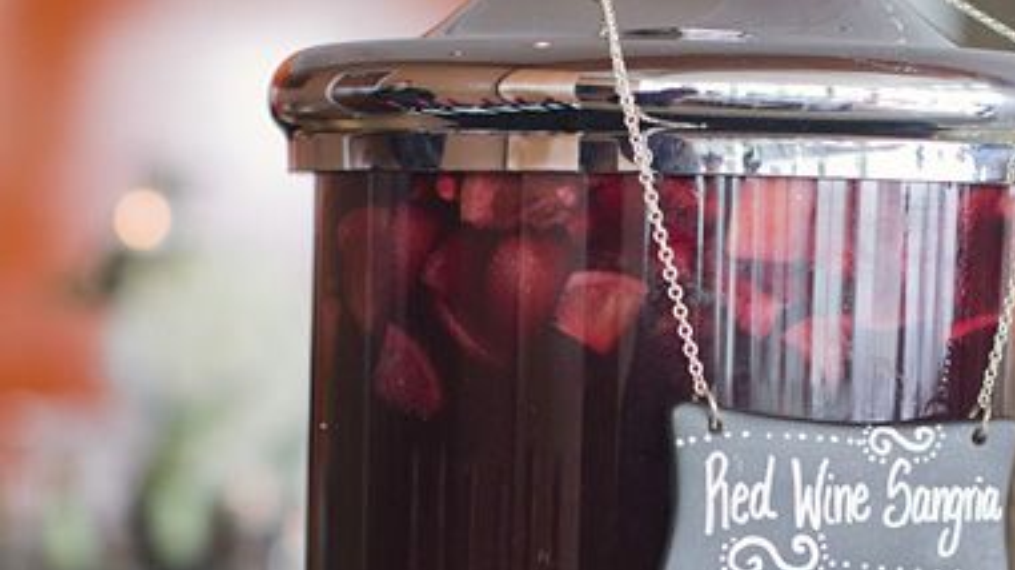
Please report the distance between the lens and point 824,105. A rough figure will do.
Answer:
130 cm
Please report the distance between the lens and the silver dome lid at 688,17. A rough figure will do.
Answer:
133 cm
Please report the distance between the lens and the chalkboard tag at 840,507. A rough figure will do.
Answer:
131 cm
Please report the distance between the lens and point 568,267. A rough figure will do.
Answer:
130 cm
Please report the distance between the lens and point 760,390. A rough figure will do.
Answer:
131 cm
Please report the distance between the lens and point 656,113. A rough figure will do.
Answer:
129 cm
